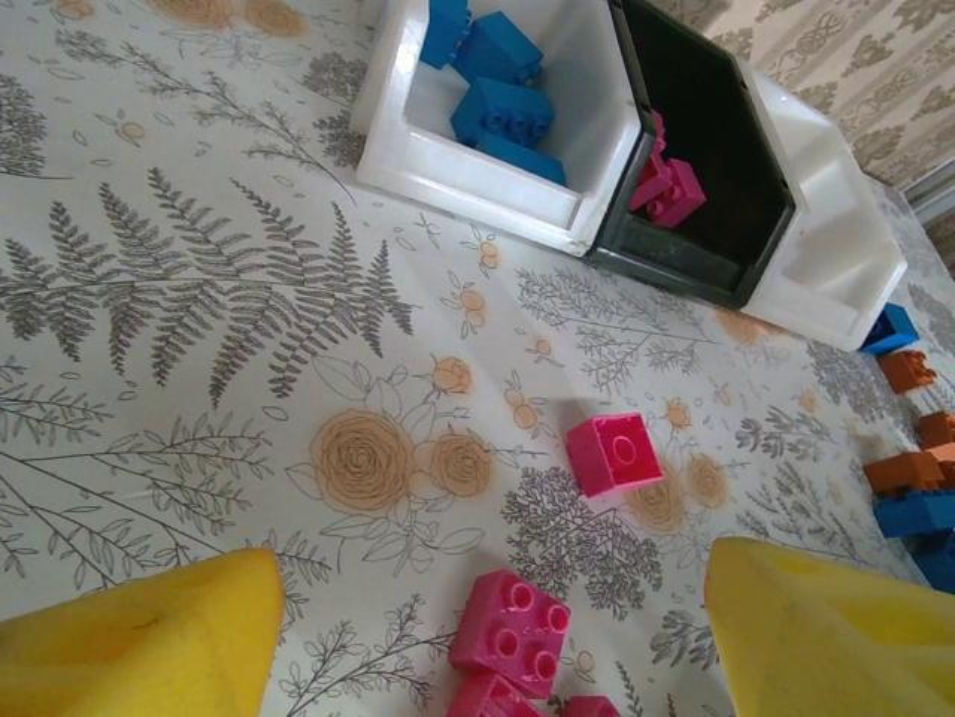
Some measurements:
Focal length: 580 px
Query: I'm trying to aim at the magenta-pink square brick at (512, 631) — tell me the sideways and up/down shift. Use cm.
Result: Right 0.8cm and down 9.1cm.
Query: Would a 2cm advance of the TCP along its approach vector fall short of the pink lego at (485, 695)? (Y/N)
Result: Y.
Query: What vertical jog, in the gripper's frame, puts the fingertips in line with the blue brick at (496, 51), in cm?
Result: Up 8.6cm.
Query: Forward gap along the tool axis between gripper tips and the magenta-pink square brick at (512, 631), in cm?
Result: Approx. 6.3cm.
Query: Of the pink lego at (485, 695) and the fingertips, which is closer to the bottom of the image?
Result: The pink lego at (485, 695).
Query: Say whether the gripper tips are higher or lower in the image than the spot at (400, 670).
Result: Higher.
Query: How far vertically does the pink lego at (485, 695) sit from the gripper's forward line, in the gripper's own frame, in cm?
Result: Down 9.8cm.
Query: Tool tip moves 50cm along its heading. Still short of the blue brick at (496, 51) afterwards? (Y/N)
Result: N.
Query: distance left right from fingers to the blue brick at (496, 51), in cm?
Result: Right 0.5cm.
